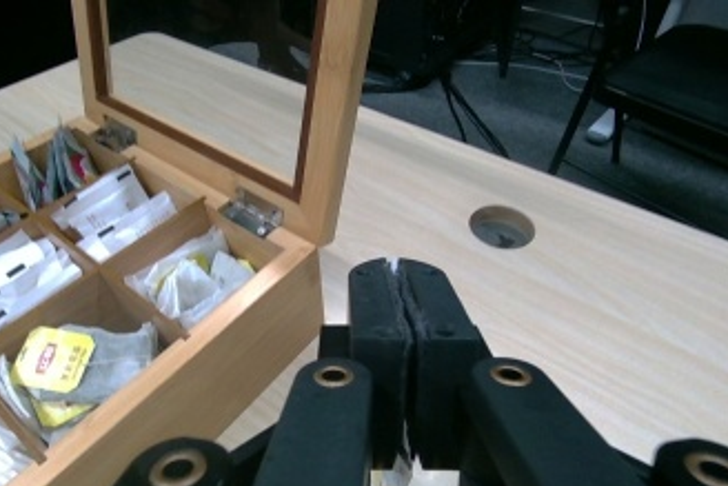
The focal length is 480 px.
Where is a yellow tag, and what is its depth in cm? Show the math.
Location: (54, 353)
Opposite edges: (19, 353), (85, 365)
Size in the image = √((85 − 19)² + (365 − 353)²) = 67 px
Physical size ≈ 3.1 cm
Depth = focal length × physical size / size in the image = 480 × 3.1 / 67 = 22.2 cm
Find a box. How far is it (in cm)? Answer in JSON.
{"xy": [251, 183], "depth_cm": 27.3}
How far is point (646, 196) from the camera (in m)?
1.377
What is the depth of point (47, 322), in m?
0.235
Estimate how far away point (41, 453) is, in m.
0.181
